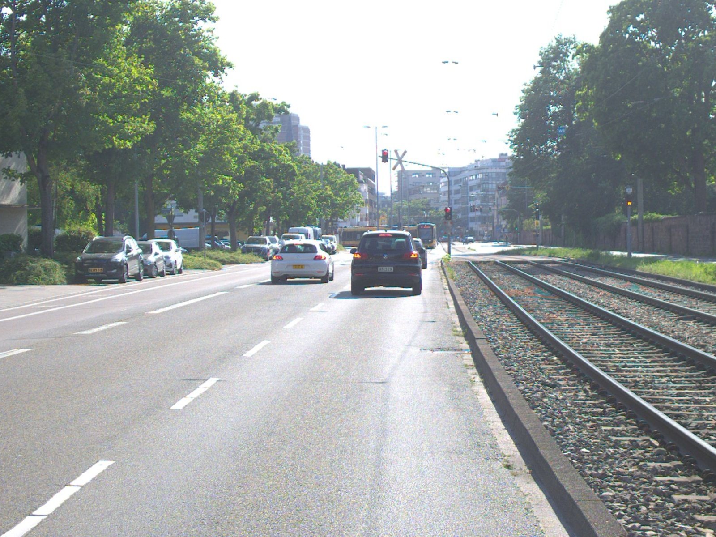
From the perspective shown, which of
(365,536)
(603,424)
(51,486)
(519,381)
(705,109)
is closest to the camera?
(365,536)

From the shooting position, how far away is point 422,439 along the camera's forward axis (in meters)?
11.8

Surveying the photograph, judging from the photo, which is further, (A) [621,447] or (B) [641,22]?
(B) [641,22]

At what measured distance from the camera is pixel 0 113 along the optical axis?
5549cm

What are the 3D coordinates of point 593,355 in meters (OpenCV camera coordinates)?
(3.00, 1.11, 19.59)

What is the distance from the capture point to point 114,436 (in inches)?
462

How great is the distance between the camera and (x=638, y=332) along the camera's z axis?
2405 cm

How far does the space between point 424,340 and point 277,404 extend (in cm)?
903

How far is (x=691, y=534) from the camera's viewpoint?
7.86 metres

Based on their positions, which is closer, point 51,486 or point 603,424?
point 51,486

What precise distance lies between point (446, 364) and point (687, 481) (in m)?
9.19

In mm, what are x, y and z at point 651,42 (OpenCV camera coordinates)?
(14650, -11215, 76453)

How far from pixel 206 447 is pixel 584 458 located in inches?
109

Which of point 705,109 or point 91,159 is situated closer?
point 91,159

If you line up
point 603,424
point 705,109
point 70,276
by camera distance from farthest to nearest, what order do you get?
point 705,109, point 70,276, point 603,424

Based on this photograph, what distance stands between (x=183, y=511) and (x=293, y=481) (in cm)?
110

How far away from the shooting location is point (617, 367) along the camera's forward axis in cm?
1822

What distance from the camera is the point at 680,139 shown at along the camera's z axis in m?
77.5

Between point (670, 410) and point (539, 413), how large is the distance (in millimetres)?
1872

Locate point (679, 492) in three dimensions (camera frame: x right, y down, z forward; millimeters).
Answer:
(1916, 1331, 9148)

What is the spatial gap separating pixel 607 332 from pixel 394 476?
15.0 m

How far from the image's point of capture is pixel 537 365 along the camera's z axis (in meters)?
17.6

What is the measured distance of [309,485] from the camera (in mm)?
9524
